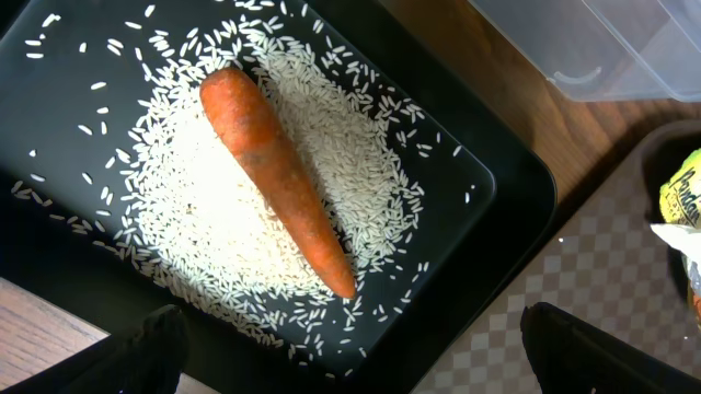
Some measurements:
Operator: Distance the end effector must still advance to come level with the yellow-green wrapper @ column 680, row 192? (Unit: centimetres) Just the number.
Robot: 13.5
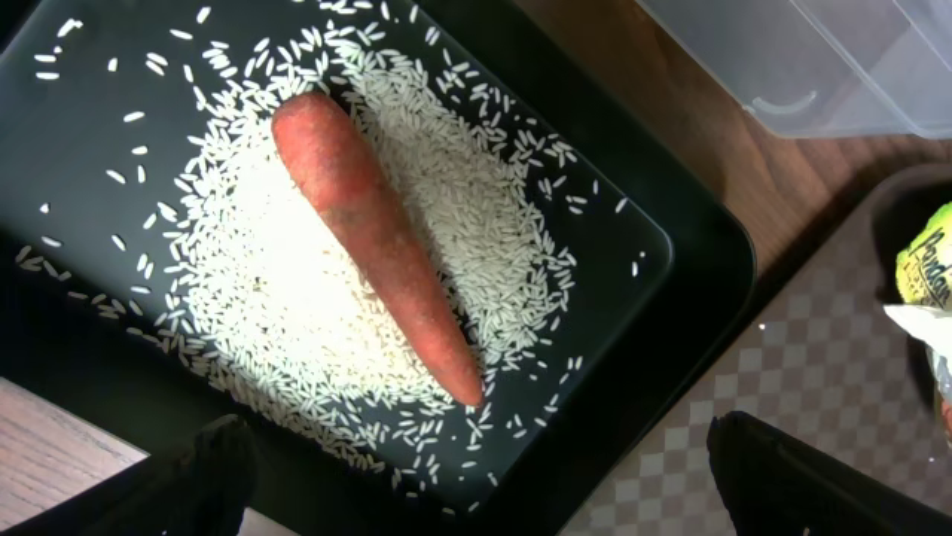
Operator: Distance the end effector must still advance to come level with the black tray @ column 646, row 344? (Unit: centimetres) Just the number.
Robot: 10.4
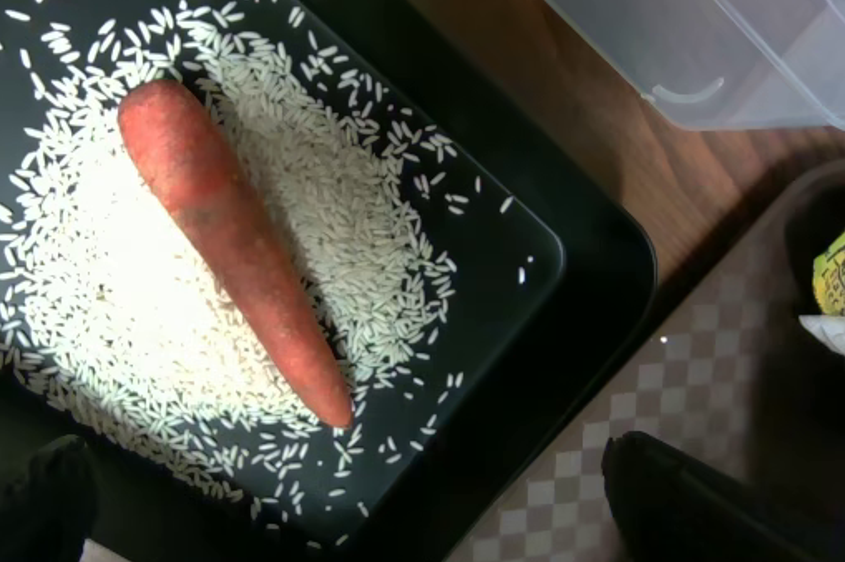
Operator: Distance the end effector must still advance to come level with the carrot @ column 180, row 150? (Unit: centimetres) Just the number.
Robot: 8.7
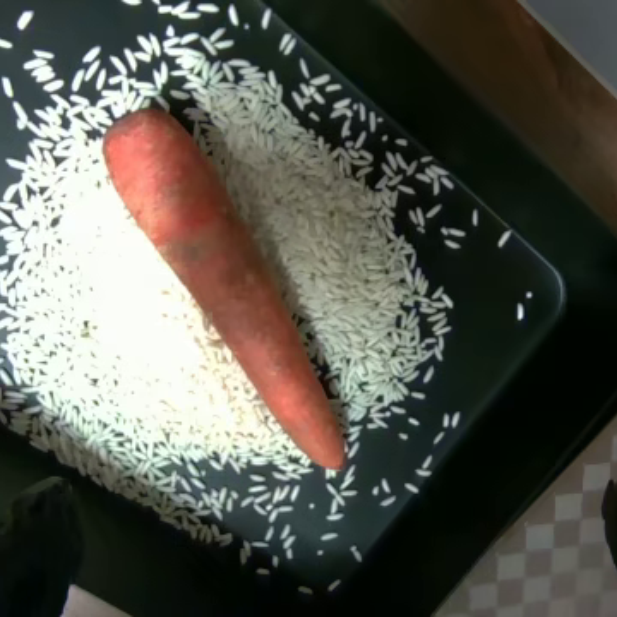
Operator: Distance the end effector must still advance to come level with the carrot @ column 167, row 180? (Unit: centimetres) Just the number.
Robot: 8.7
